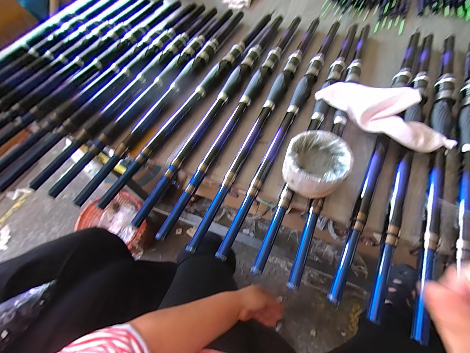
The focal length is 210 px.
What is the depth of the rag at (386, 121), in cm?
33.7
